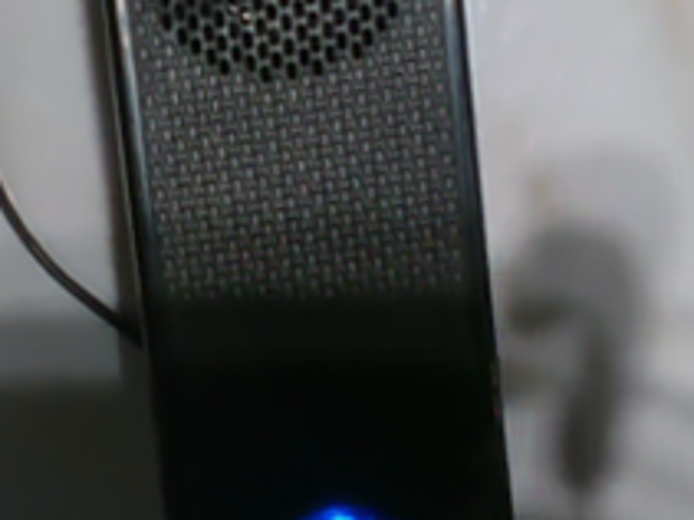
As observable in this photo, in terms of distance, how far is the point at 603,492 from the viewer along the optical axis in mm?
322

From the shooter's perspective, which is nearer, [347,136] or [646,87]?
[347,136]

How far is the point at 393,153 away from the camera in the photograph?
0.832 ft

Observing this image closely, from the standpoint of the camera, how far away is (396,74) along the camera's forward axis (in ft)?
0.83

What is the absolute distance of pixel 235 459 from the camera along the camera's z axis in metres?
0.26

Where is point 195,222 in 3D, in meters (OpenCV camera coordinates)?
(-0.025, -0.006, 0.252)

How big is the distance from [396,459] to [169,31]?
0.255 ft

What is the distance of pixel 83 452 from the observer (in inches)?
12.45

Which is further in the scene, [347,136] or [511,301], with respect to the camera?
[511,301]

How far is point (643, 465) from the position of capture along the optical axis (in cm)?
32.2

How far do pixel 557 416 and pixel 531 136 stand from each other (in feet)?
0.18

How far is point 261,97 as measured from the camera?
0.825 feet

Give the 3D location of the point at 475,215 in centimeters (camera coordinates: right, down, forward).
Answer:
(1.9, -0.7, 25.6)

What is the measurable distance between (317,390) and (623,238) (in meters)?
0.09

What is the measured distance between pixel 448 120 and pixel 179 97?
4.2cm

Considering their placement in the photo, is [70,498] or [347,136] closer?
[347,136]

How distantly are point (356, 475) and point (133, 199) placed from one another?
0.06 meters

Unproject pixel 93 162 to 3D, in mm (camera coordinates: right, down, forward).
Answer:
(-51, -20, 314)

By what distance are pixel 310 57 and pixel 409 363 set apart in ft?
0.17

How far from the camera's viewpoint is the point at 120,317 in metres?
0.32

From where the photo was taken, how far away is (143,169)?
25.0 centimetres
